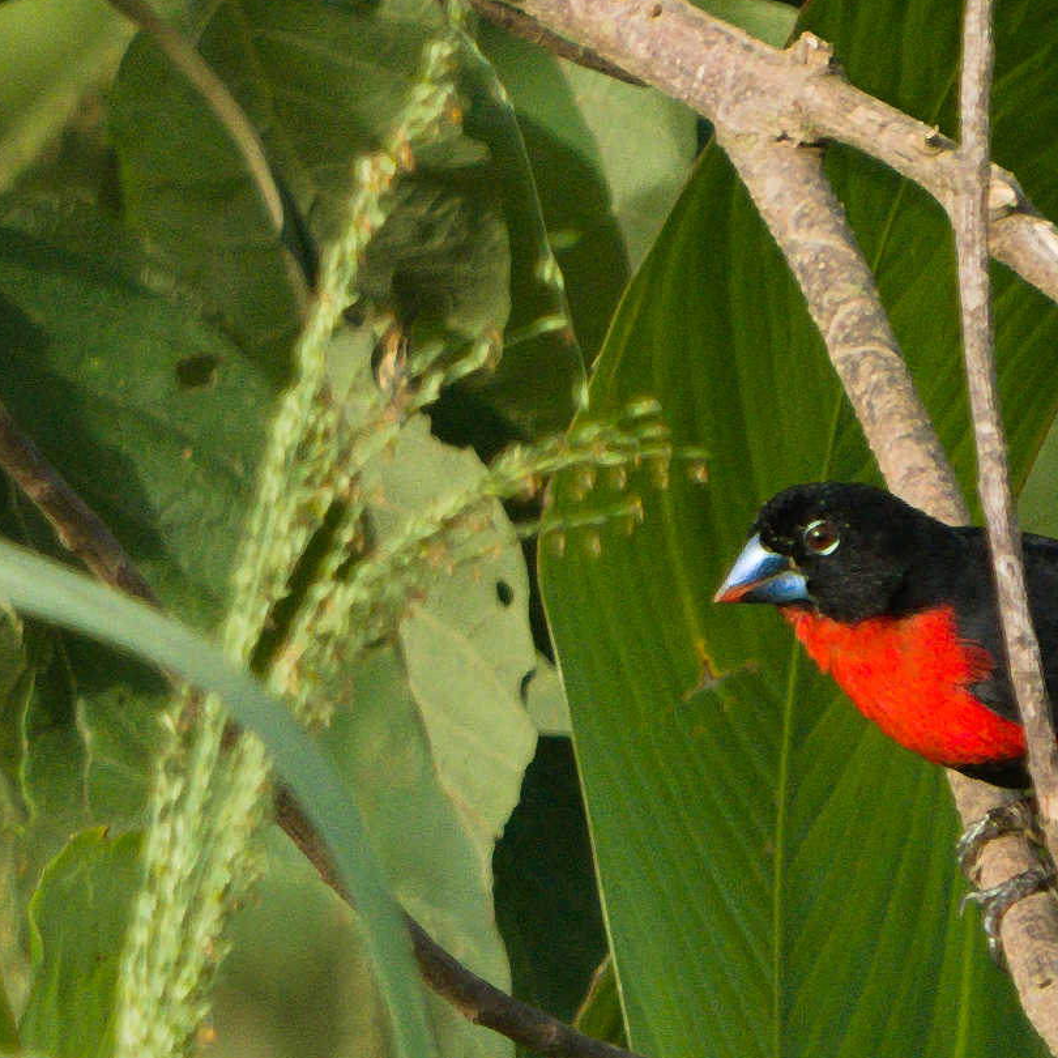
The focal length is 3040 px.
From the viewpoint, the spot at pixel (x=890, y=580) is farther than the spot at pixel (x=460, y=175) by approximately 4.1 inches.
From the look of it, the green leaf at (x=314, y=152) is 21.7 inches from the camera.
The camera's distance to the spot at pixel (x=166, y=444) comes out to 20.6 inches.
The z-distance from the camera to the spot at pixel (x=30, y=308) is 20.6 inches.
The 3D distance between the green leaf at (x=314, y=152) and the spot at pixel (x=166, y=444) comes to 2.6 inches.
